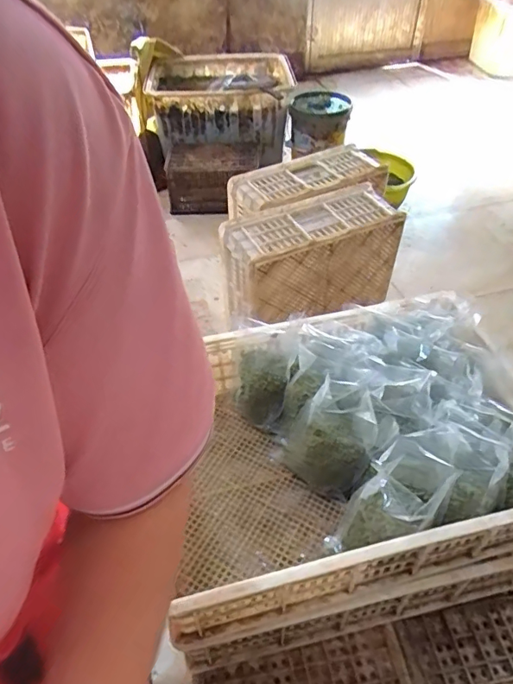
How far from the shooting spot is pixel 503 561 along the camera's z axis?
0.771 meters

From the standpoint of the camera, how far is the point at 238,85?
2.141 meters

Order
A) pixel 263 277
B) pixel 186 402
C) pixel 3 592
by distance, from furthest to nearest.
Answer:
pixel 263 277 → pixel 186 402 → pixel 3 592

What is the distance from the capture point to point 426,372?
79.4 cm

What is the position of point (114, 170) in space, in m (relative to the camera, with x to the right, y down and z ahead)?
(-0.053, -0.063, 0.180)

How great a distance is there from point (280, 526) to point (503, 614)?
443mm

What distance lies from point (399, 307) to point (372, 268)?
0.405 metres

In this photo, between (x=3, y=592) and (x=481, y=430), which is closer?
(x=3, y=592)

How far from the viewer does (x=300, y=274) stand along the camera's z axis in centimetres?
115.6

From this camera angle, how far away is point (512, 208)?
2.206m

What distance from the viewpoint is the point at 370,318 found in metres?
0.908

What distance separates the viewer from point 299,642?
0.825m

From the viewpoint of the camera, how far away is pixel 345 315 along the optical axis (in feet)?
3.035

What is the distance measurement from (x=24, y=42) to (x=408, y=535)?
2.154 ft

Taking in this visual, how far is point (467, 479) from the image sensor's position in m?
0.685

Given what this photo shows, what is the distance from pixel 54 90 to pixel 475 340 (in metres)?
0.825

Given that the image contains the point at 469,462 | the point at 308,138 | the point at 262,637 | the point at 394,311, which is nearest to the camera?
the point at 469,462

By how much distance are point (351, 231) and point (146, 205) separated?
0.983 m

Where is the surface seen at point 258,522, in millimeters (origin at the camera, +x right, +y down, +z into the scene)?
(4, 301, 812)

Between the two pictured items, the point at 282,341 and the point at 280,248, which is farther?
the point at 280,248

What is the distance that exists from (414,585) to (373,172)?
1.023 meters

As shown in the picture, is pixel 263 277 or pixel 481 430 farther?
pixel 263 277

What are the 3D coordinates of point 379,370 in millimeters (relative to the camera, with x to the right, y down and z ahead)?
(201, 46, 794)
